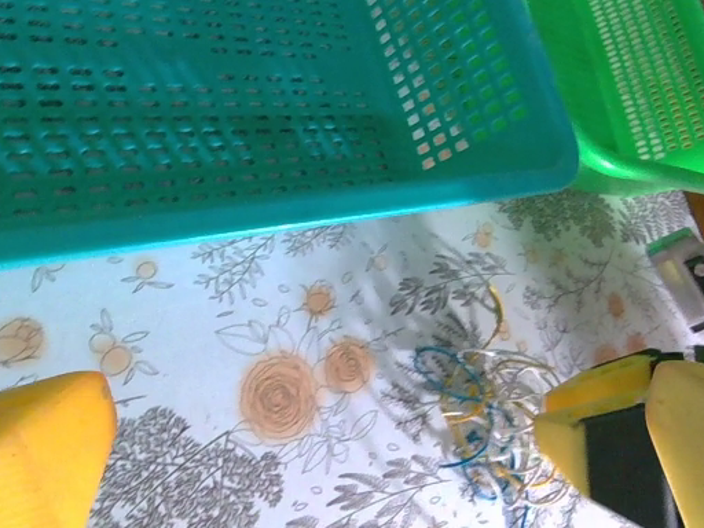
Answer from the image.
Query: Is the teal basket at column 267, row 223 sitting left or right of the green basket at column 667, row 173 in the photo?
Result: Left.
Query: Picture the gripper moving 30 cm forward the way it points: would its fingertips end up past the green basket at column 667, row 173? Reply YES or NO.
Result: YES.
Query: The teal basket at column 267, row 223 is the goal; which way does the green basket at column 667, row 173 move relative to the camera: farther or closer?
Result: Closer.
